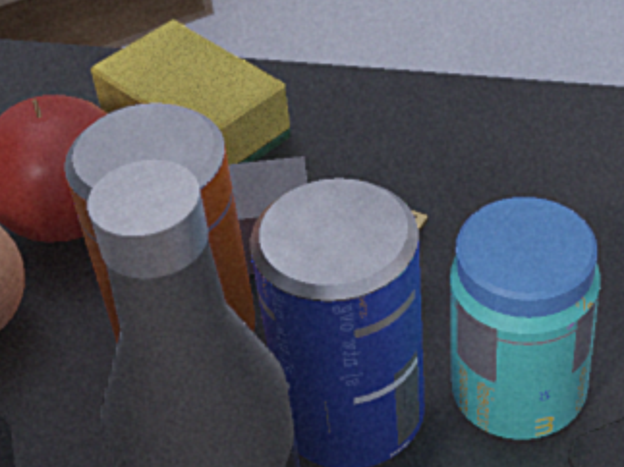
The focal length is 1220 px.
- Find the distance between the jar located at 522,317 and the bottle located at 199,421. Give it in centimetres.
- Around 16.0 centimeters.
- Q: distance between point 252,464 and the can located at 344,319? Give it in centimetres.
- 8.9 centimeters
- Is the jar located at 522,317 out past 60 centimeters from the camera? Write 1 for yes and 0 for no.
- 0
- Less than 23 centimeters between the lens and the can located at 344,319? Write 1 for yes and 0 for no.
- 0
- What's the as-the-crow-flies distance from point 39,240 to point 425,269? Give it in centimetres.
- Somewhere around 19.7 centimeters.
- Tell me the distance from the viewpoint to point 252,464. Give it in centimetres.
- Approximately 39.6 centimeters.
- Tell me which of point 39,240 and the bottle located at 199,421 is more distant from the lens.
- Point 39,240 is further.
